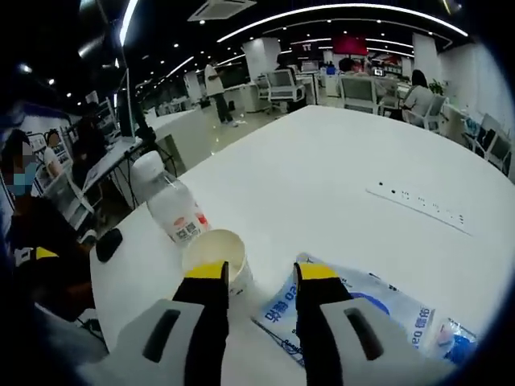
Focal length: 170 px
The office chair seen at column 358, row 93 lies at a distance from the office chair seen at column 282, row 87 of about 139 cm.
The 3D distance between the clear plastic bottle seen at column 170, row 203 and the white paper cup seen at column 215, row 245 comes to 7 cm.
